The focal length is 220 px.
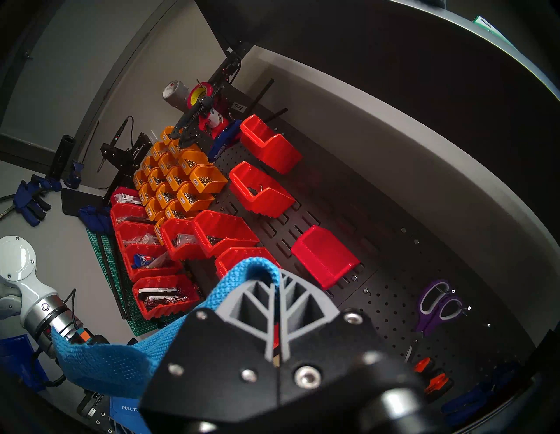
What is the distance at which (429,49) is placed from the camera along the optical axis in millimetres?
252

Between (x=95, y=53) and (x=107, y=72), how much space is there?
216 mm

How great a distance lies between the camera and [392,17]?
246 mm

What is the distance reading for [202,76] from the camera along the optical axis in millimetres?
1113

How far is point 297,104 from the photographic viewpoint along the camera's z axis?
2.502 ft

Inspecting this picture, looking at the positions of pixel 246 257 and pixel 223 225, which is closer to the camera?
pixel 246 257

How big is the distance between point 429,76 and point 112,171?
1.92 meters

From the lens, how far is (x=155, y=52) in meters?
1.49

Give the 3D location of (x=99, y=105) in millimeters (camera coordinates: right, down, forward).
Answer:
(-1709, -1061, 1731)

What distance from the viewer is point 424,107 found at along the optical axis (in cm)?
39.5

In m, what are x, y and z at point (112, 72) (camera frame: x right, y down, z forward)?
(-1.519, -1.328, 1.619)

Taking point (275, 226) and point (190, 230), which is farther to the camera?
point (190, 230)

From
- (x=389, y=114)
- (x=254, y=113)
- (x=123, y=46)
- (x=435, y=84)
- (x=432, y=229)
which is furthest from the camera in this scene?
(x=123, y=46)

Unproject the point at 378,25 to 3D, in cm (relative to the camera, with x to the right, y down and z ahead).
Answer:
(16.6, -30.8, 28.4)

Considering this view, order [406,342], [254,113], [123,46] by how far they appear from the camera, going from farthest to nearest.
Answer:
[123,46], [254,113], [406,342]

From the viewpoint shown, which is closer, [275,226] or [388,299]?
[388,299]

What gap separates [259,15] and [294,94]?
312 millimetres

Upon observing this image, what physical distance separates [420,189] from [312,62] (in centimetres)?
47.8

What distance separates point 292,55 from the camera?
0.63 metres

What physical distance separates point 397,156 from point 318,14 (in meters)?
0.41

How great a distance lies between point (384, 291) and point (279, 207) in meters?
0.31

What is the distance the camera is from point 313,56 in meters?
0.55

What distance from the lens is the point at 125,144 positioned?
4.809 ft
